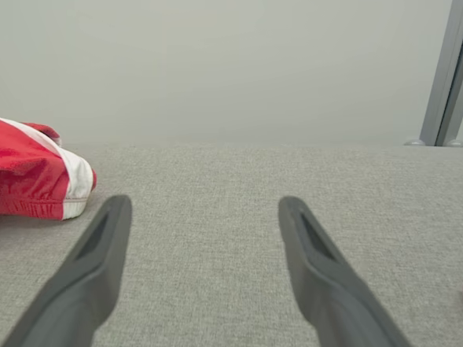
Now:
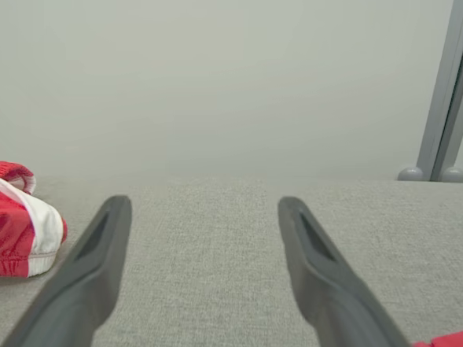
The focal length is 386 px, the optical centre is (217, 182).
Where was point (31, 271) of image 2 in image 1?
[65, 214]
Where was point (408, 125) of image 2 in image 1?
[412, 98]
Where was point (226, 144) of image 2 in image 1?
[235, 117]
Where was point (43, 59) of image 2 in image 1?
[59, 34]
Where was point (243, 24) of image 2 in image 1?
out of view
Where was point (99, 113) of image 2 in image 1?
[113, 88]
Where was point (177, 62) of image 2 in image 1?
[188, 37]
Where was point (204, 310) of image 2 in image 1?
[222, 245]
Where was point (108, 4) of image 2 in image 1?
out of view
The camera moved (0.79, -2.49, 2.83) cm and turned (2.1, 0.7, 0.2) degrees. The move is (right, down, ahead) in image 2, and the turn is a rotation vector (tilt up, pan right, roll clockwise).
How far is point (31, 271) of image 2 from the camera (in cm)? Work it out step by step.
Same point in image 1: (65, 214)
Lens distortion: small
Corrected for the turn = (65, 214) rotated by (-2.1, -0.7, -0.2) degrees = (59, 229)
Parallax in y = 229 - 271 = -42 px
Pixels from centre = 229 - 182 = 47 px
Depth = (focal length × move down - pixels from centre × move ahead) / parallax = (386 × (-2.49) - 47 × 2.83) / (-42) = (-961.14 - 133.01) / (-42) = -1094.15 / (-42) = 26.1 cm
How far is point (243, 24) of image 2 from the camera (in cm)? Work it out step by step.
Same point in image 1: out of view, so can't triangulate
Depth by eye ≈ 58.7 cm
